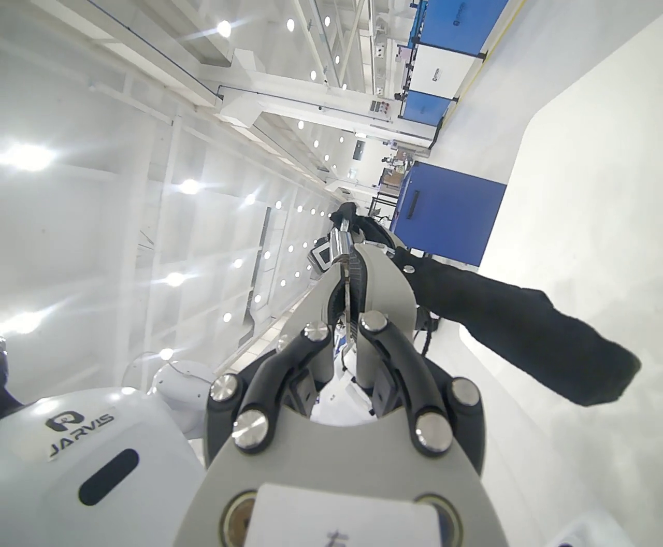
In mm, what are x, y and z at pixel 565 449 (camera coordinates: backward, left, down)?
(-267, -264, 216)

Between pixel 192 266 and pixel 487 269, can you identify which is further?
pixel 192 266

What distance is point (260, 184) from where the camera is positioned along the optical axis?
15.868 ft

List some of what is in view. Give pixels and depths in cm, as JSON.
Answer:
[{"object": "key", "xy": [346, 285], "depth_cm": 11.3}]

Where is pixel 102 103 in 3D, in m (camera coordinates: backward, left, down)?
(-2.202, 2.346, -1.589)

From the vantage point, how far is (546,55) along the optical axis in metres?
1.84

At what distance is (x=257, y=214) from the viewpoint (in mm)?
4962

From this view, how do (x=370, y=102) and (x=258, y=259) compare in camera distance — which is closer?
(x=370, y=102)

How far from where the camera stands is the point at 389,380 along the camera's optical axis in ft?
0.25

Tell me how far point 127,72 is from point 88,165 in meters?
1.05

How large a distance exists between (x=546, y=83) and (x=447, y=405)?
269.9 centimetres

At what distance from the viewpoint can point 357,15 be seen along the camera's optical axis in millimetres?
4628

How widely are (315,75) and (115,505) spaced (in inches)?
245.35

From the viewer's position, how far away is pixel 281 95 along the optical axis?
140.54 inches

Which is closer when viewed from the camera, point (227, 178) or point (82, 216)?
point (82, 216)

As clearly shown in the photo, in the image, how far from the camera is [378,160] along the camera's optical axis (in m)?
5.74

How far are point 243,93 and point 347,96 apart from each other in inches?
62.59

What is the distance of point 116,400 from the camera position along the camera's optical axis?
0.30 m
